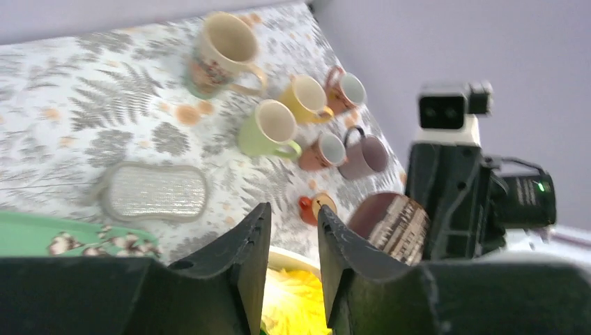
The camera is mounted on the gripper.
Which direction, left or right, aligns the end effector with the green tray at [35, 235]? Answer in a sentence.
It's left for the green tray.
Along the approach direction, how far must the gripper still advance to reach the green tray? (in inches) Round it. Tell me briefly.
Close to 4 inches.
